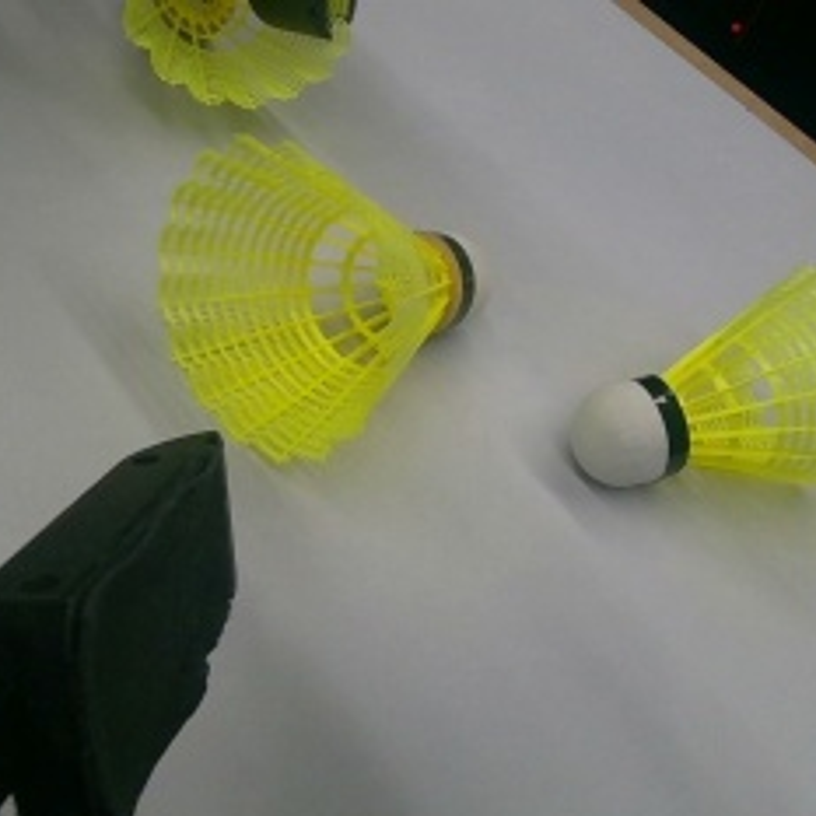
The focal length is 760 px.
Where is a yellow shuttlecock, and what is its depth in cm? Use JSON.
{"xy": [814, 369], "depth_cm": 18.5}
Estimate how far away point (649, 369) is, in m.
0.238
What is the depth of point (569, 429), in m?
0.207
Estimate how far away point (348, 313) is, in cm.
19.0
